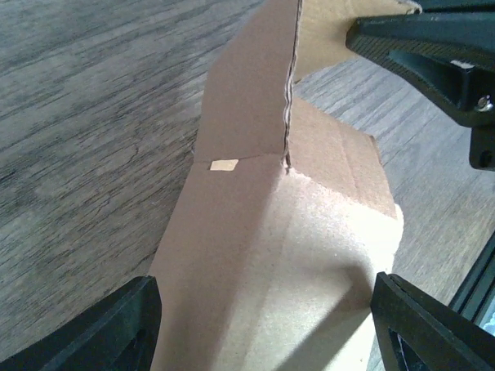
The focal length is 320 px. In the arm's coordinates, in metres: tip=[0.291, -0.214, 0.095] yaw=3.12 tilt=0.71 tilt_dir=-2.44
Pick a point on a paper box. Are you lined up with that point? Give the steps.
Paper box: at (286, 225)
Going straight down, the gripper lands at: (266, 294)
Error right in the picture ≈ -0.002 m
Error up in the picture ≈ 0.022 m
Picture right, in the arm's axes = (cos(yaw), sin(yaw)) = (cos(3.12), sin(3.12)) = (-1.000, 0.022)
Picture up, in the arm's axes = (-sin(yaw), cos(yaw)) = (-0.022, -1.000)
Move = error right * picture right + error up * picture up = -0.002 * (-1.000, 0.022) + 0.022 * (-0.022, -1.000) = (0.002, -0.022) m
New position = tip + move = (0.291, -0.214) + (0.002, -0.022) = (0.293, -0.236) m
Length of the move = sqrt(0.002^2 + (-0.022)^2) = 0.022 m
Lined up (within 0.02 m)? 0.022 >= 0.02, so no
